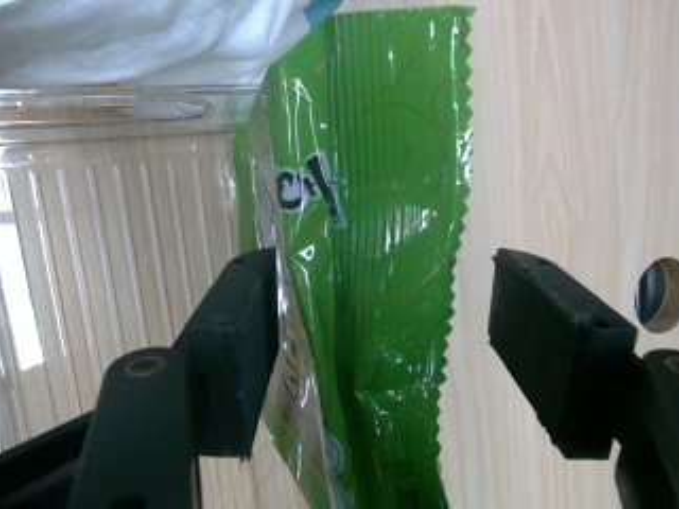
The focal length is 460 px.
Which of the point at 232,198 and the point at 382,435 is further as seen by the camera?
the point at 232,198

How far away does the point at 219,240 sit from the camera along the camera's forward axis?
20.6cm

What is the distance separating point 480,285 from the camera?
24.9 centimetres

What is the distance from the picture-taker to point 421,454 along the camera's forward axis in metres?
0.064

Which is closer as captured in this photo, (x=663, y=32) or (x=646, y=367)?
(x=646, y=367)

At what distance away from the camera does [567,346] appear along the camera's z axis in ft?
0.239

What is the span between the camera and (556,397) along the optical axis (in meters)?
0.076

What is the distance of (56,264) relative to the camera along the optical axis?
0.188 metres

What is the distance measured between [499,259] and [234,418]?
2.41 inches

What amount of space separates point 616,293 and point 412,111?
0.265 metres

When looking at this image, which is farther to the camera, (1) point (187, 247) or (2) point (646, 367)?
(1) point (187, 247)

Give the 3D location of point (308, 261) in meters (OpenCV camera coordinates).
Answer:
(-0.005, 0.001, 0.078)

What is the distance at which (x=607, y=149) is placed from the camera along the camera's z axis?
265 millimetres

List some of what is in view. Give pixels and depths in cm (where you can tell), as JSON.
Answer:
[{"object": "clear tray", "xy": [56, 264]}, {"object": "packet", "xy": [374, 264], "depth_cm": 7.6}, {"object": "bag", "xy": [88, 37], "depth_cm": 10.5}]

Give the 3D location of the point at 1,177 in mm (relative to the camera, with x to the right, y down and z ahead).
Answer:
(-132, -30, 180)

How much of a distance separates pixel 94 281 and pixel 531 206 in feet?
0.723

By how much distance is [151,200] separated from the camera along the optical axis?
0.196 meters

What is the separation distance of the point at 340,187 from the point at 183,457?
45mm
